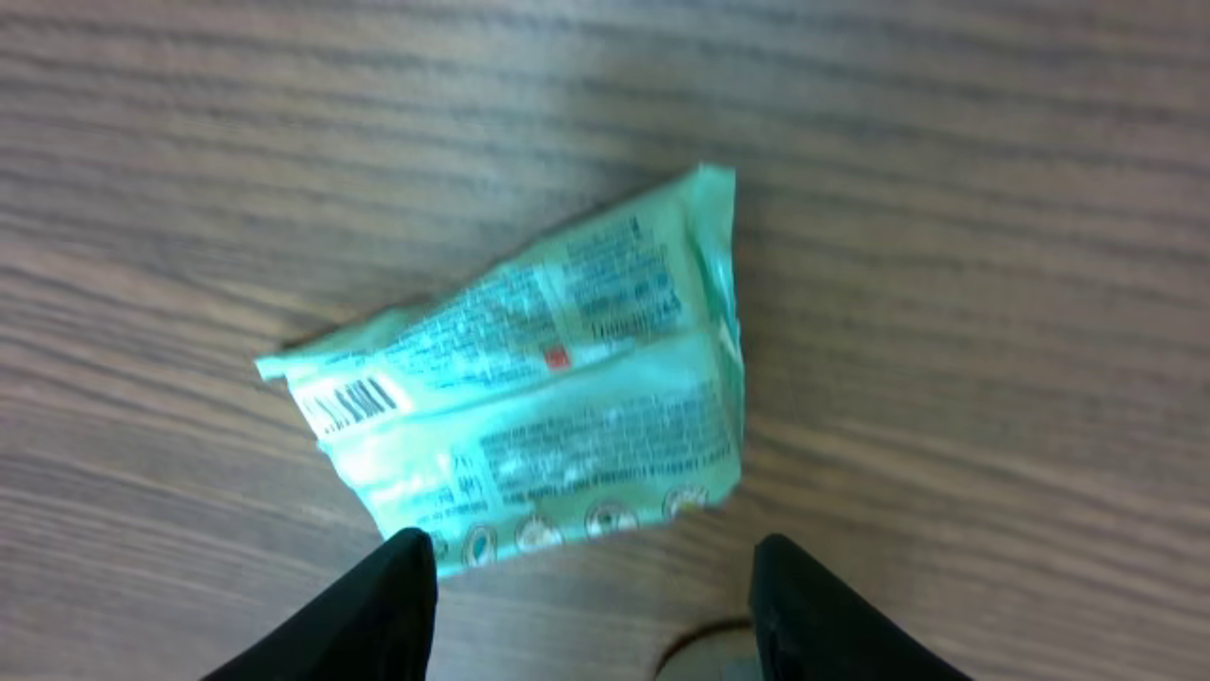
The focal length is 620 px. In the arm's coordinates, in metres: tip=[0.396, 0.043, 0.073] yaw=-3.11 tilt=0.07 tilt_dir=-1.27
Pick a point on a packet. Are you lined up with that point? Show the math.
Packet: pixel (522, 409)
Where the gripper would land: (604, 404)
Gap right in the picture ≈ -0.019 m
Gap up in the picture ≈ -0.002 m
Picture right, in the arm's axes = (cos(yaw), sin(yaw)) = (cos(-3.11), sin(-3.11)) = (-1.000, -0.032)
Picture up, in the arm's axes = (-sin(yaw), cos(yaw)) = (0.032, -1.000)
Move = gap right * picture right + gap up * picture up = -0.019 * (-1.000, -0.032) + (-0.002) * (0.032, -1.000) = (0.019, 0.003) m
New position = tip + move = (0.396, 0.043) + (0.019, 0.003) = (0.415, 0.046) m
Length of the move = sqrt(0.019^2 + 0.003^2) = 0.019 m
Lined up (within 0.02 m)? 0.019 < 0.02, so yes
